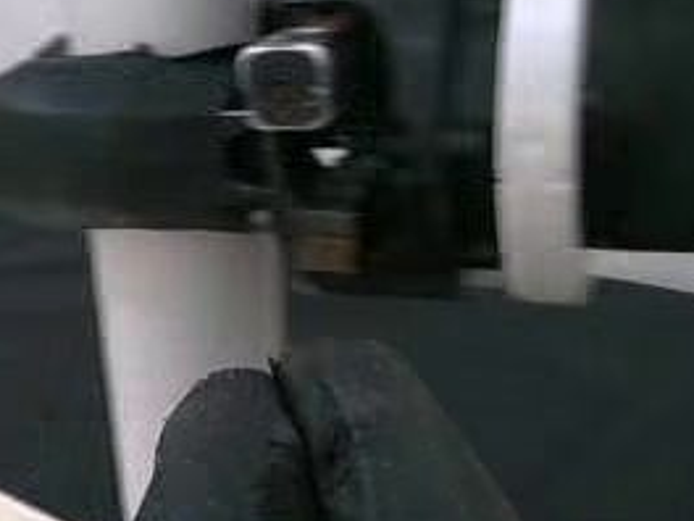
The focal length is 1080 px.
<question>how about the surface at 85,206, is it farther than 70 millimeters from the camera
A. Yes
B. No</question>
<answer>A. Yes</answer>
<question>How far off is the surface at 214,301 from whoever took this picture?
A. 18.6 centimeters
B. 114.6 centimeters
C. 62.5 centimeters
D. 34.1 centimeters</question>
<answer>A. 18.6 centimeters</answer>
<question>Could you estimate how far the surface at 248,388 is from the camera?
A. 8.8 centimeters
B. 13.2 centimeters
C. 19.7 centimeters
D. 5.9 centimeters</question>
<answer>A. 8.8 centimeters</answer>
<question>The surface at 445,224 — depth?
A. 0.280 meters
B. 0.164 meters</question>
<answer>B. 0.164 meters</answer>
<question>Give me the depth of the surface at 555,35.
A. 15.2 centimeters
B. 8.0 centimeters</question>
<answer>A. 15.2 centimeters</answer>
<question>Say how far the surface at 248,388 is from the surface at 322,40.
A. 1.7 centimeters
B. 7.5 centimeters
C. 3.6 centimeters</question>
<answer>B. 7.5 centimeters</answer>
